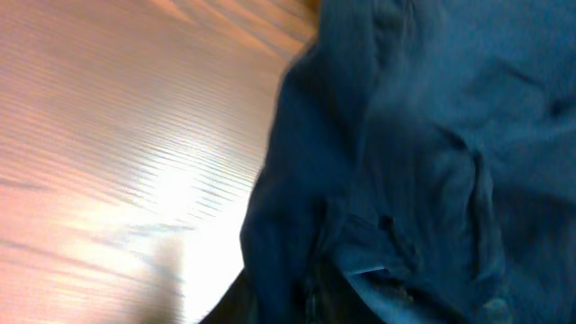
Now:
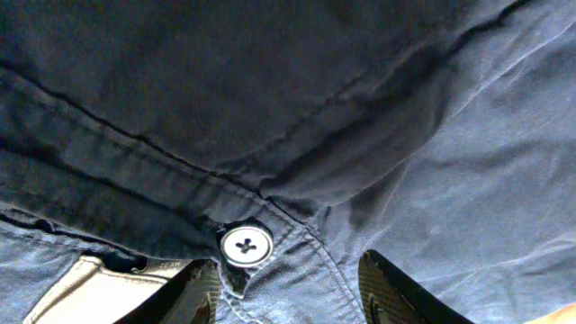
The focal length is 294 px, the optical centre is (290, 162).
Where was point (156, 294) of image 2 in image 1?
on the gripper
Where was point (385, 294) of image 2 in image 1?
on the gripper
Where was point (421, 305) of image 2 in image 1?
on the gripper
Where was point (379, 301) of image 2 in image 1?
on the gripper
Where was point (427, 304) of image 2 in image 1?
on the gripper
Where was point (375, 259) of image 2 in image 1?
on the gripper
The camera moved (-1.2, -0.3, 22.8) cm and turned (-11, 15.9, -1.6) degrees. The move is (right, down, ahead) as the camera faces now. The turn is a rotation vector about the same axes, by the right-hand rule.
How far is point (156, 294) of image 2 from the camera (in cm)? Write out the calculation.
Same point in image 1: it moves with the camera, so can't triangulate
Estimated depth ≈ 6.5 cm
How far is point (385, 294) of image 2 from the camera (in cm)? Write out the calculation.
Same point in image 1: it moves with the camera, so can't triangulate
Estimated depth ≈ 7.2 cm
